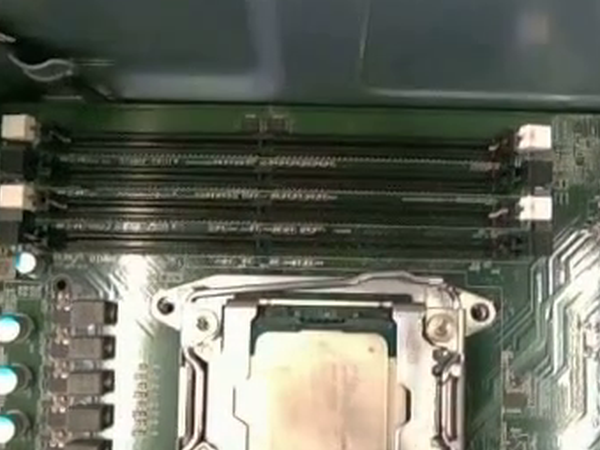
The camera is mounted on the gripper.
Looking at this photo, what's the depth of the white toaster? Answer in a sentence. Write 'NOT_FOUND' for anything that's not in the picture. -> NOT_FOUND
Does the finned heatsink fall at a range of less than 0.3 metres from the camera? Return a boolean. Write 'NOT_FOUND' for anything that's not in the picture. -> NOT_FOUND
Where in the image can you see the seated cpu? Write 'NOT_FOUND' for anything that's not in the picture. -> (320, 405)
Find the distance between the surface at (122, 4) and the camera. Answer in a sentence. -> Its depth is about 0.169 metres.
